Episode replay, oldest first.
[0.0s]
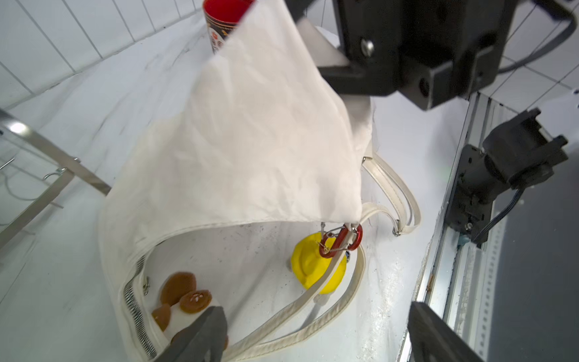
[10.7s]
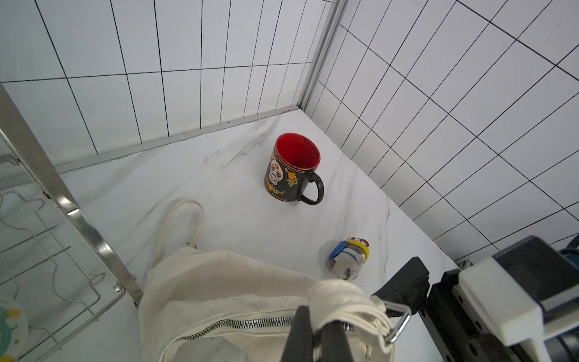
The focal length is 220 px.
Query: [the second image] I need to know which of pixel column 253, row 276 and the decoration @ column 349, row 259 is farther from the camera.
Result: decoration @ column 349, row 259
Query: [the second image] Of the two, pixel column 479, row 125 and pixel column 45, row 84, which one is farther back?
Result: pixel column 479, row 125
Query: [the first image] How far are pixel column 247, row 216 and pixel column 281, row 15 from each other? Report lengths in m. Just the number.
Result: 0.086
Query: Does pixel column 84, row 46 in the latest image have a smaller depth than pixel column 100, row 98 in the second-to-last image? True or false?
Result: True
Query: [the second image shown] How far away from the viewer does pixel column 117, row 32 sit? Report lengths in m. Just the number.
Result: 0.354
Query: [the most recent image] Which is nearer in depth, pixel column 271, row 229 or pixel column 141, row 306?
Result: pixel column 141, row 306
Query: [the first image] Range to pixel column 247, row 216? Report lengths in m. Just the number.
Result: 0.122
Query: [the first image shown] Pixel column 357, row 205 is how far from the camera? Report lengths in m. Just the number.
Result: 0.115
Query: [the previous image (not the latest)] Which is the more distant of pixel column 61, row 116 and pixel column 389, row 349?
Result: pixel column 61, row 116
